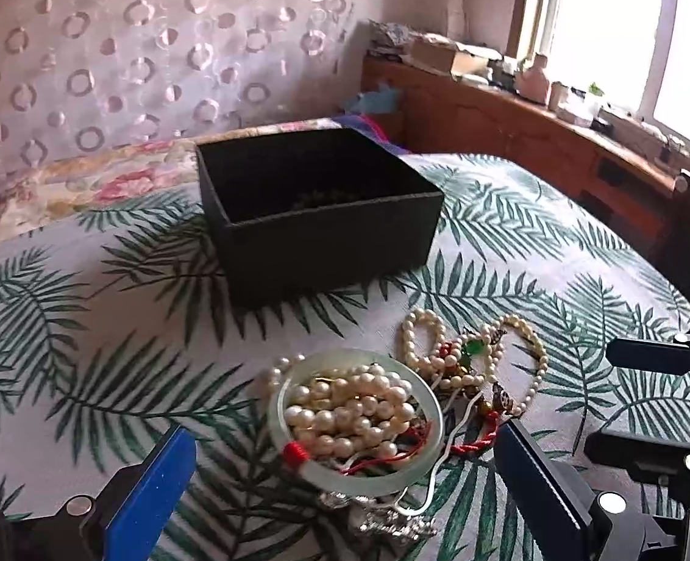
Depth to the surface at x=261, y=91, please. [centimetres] 186.2 cm
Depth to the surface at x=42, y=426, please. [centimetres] 12.9 cm
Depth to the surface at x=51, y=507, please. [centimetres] 10.1 cm
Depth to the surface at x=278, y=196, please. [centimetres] 28.8 cm
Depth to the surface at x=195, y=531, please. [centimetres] 11.0 cm
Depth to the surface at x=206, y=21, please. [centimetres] 148.2 cm
